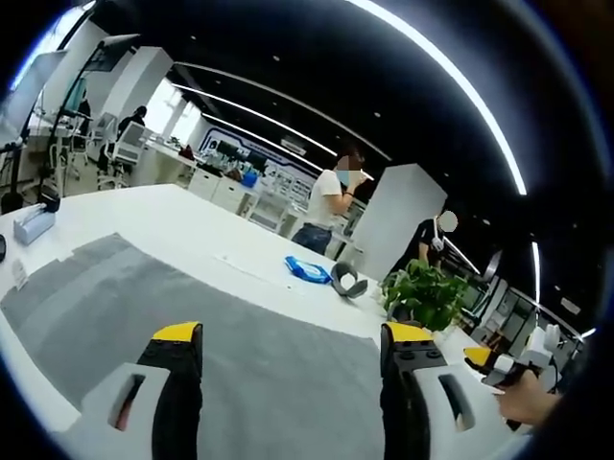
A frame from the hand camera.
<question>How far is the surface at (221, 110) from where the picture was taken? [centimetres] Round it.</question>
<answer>About 488 centimetres</answer>
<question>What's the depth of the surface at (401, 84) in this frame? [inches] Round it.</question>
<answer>About 68 inches</answer>
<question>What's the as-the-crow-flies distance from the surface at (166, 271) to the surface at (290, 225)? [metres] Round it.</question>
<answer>About 2.60 metres</answer>
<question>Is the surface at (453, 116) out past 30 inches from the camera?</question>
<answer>Yes</answer>
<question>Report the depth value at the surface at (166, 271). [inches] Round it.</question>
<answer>About 13 inches</answer>
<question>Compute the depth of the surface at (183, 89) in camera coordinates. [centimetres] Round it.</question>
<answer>About 400 centimetres</answer>
